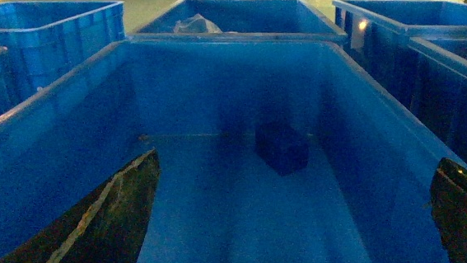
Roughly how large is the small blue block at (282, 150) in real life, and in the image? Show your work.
Physical span ≈ 7.9 cm
Endpoints: (282, 121), (282, 175)
Apparent span = 175 - 121 = 54 px
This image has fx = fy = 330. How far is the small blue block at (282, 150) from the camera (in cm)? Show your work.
Depth = focal length * physical span / apparent span = 330 * 7.9 / 54 = 48.3 cm
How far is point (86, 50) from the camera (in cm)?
71.2
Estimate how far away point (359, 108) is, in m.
0.351
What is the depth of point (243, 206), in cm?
40.0
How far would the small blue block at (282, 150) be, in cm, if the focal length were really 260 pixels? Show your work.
Depth = focal length * physical span / apparent span = 260 * 7.9 / 54 = 38.0 cm
